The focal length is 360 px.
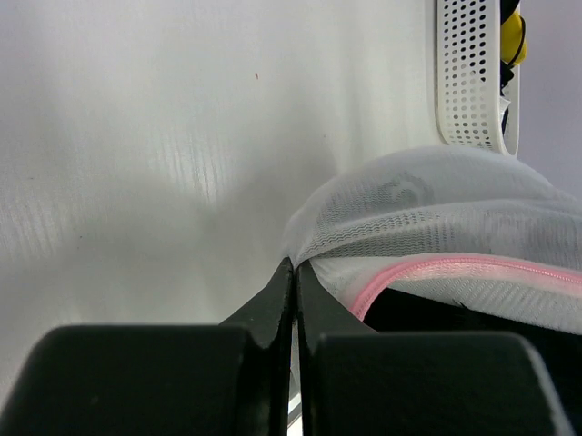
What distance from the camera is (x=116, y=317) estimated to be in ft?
0.527

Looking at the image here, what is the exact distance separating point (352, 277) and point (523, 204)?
8.0cm

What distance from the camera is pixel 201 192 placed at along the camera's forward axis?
0.197 m

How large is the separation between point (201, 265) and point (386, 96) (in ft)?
0.964

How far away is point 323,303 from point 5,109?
0.435 ft

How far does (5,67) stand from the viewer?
5.02 inches

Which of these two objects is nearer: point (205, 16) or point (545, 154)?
point (205, 16)

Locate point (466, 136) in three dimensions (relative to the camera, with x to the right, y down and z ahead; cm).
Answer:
(24.8, -12.2, 51.6)

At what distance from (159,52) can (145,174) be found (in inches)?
2.43

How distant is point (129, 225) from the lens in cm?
16.4

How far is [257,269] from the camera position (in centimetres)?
23.4

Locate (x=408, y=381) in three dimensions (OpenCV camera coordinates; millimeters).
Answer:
(10, 14, 30)

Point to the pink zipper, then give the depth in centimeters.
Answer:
(473,267), 11.5 centimeters

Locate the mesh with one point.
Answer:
(436, 204)

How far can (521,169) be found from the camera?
0.154m

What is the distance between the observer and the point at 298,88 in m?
0.264

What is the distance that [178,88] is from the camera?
0.184 meters

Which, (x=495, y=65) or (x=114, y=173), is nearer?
(x=114, y=173)

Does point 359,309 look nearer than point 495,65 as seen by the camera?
Yes
